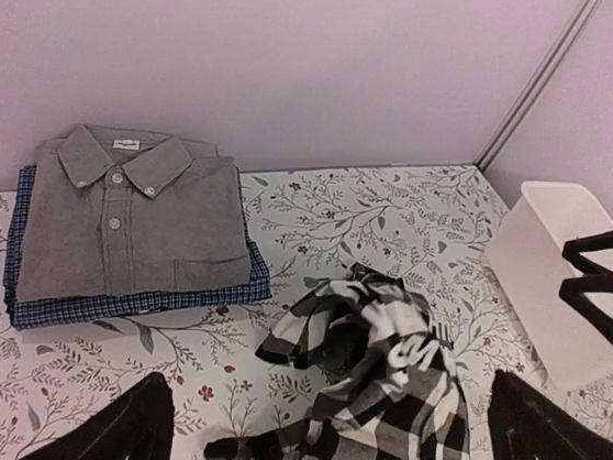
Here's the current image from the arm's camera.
Q1. Approaching the black-and-white checked shirt at column 392, row 416: gripper down or up in the image?
A1. down

Q2. To avoid a collision with the black-and-white checked shirt at column 392, row 416, should the gripper sidestep left or right?
A2. left

Q3. left or right: gripper position relative to the blue fine-checked shirt at column 48, row 311 in the image?
A3. right

Q4. In the image, should the black-and-white checked shirt at column 392, row 416 move up or down to reach the blue fine-checked shirt at column 48, row 311?
A4. up

Q5. If we drive the gripper forward 6 centimeters, do the fingertips go past the point where they'd be even with the black-and-white checked shirt at column 392, row 416? Answer yes or no.
A5. No.

